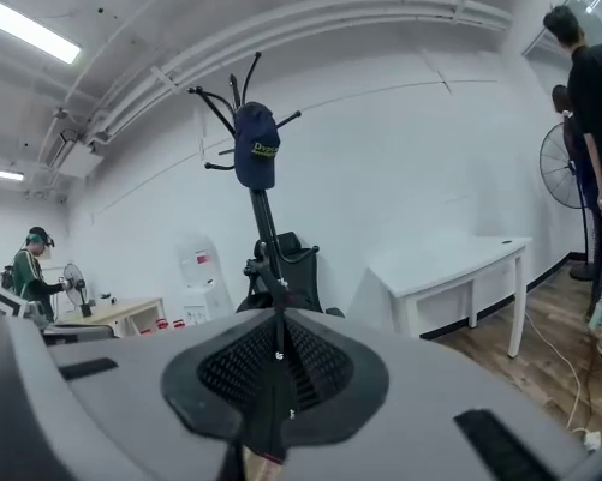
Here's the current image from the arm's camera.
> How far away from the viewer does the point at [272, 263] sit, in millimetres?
499 mm, roughly.
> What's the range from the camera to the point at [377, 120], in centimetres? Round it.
126 cm or so.
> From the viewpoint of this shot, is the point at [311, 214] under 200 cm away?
yes
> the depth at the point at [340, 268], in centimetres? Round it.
Maybe 138 cm.
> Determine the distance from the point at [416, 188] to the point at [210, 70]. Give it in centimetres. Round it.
approx 203 cm
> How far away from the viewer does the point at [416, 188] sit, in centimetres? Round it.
125 cm, roughly.
